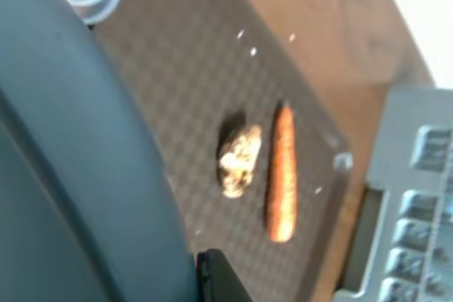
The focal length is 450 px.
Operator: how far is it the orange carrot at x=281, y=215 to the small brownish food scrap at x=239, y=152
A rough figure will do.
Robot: Close to 4 inches.
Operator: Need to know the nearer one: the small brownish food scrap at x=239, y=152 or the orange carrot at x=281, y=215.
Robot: Pretty sure it's the small brownish food scrap.
